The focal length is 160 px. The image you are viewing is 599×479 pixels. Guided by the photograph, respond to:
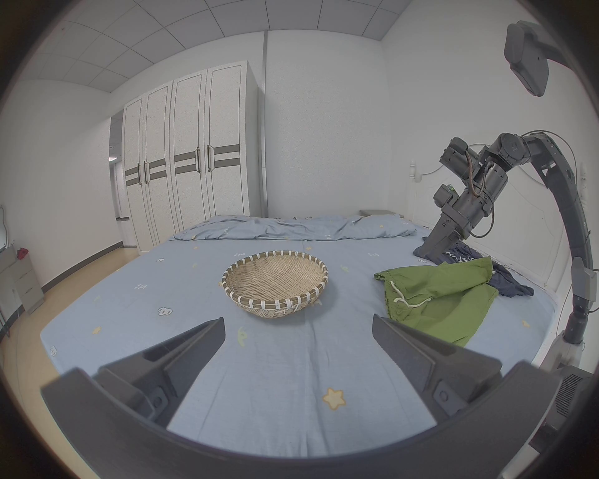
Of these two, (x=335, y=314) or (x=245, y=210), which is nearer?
(x=335, y=314)

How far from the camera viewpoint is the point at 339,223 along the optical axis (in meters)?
1.015

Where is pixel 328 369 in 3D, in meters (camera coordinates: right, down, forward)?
(0.052, 0.232, 0.238)

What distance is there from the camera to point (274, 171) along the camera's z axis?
1.788 m

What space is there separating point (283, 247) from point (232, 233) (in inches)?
14.04

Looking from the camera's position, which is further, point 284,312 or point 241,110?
point 241,110

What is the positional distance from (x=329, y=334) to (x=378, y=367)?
0.397ft

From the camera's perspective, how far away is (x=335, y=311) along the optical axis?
1.256 feet

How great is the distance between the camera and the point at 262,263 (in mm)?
540

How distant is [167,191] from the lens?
1303mm

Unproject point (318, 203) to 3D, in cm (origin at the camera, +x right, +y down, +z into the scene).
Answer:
(22.9, -43.7, 191.7)

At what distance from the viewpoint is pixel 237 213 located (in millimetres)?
1426

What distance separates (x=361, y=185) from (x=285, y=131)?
1.100 meters

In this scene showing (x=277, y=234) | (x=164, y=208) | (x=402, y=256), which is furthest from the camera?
(x=164, y=208)

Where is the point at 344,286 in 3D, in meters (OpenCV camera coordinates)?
(0.139, 0.144, 0.483)

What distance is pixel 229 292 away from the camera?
331 mm

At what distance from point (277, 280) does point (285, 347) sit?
0.250 metres

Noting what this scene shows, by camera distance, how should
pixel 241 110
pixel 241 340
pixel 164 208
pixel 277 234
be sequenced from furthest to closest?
1. pixel 164 208
2. pixel 241 110
3. pixel 277 234
4. pixel 241 340

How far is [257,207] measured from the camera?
168.0 centimetres

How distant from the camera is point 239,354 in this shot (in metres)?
0.264

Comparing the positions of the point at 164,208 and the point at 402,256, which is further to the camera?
the point at 164,208

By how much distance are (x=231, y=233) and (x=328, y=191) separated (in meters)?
1.327

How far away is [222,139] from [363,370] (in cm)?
166.4
